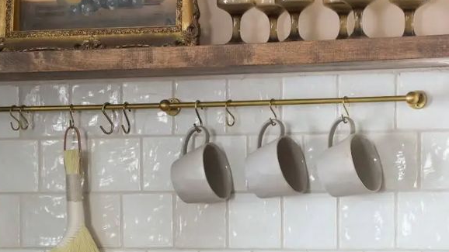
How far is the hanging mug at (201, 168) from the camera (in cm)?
242.0
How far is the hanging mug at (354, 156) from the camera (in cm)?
230.9
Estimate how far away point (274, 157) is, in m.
2.367
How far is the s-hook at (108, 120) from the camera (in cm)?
255.3
